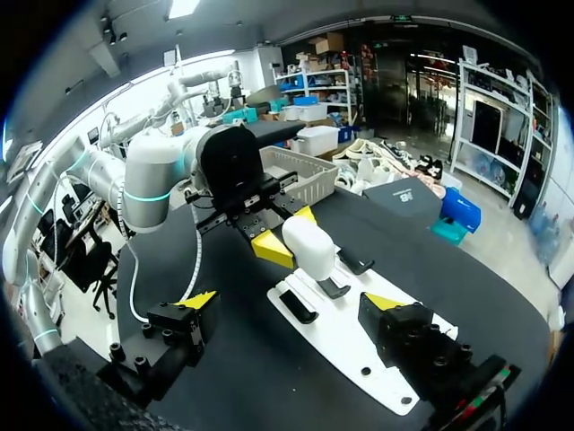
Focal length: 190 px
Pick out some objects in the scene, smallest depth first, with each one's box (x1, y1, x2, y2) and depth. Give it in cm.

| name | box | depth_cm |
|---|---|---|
| white board | [267, 259, 457, 416] | 23.0 |
| beige plastic crate | [260, 146, 337, 228] | 42.5 |
| dark gray box | [363, 177, 442, 228] | 64.7 |
| white plastic bin | [291, 126, 339, 156] | 160.8 |
| white plastic bin | [298, 104, 327, 121] | 223.3 |
| blue plastic bin | [293, 96, 318, 106] | 232.2 |
| blue plastic bin | [338, 127, 352, 144] | 302.8 |

